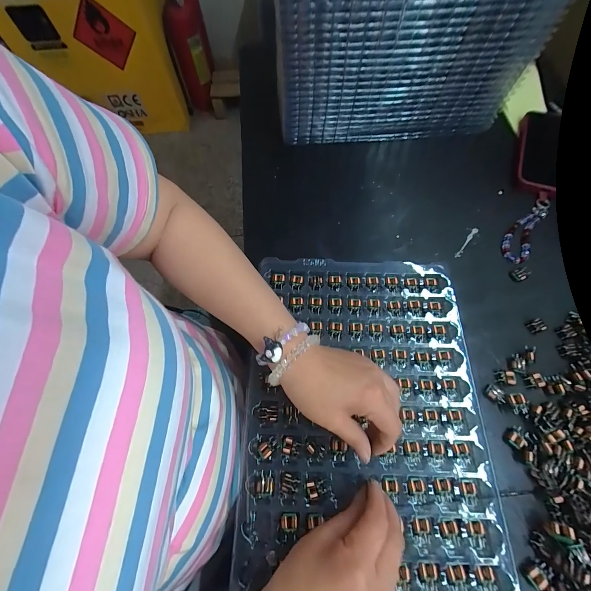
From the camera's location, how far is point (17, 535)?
108mm

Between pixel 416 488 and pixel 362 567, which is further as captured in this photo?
pixel 416 488

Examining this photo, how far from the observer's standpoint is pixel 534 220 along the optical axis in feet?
1.300

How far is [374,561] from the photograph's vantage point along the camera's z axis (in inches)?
7.51

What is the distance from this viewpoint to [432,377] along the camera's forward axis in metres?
0.306

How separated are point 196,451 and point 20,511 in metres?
0.145

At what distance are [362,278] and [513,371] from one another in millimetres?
191

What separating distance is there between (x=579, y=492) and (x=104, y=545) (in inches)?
14.62

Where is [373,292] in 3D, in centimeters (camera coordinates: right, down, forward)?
(9.6, -0.3, 34.9)

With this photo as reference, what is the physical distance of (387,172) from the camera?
1.441ft

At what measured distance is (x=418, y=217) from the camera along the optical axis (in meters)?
0.405

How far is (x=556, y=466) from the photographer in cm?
26.9

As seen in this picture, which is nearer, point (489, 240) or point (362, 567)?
point (362, 567)

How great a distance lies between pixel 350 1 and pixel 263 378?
1.372ft

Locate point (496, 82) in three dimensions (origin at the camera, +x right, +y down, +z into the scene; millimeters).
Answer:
(286, -303, 405)

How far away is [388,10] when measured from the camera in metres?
0.320

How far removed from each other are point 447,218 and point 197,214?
0.336m

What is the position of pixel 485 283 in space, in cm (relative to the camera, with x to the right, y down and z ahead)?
(24.1, -1.5, 36.1)

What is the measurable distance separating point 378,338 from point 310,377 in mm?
131

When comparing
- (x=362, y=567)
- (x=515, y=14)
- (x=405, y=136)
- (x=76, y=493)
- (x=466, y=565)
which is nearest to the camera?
(x=76, y=493)

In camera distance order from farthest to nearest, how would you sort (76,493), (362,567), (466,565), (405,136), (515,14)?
1. (405,136)
2. (515,14)
3. (466,565)
4. (362,567)
5. (76,493)

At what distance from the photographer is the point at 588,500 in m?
0.253

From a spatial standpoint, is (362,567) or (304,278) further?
(304,278)
